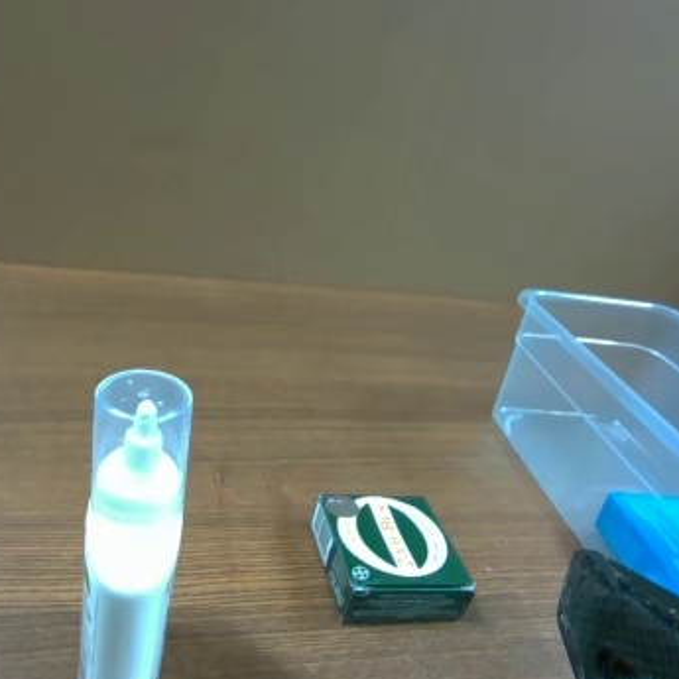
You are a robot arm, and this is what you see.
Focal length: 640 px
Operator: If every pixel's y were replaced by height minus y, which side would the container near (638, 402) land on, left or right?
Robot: Right
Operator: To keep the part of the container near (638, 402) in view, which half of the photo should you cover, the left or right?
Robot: Left
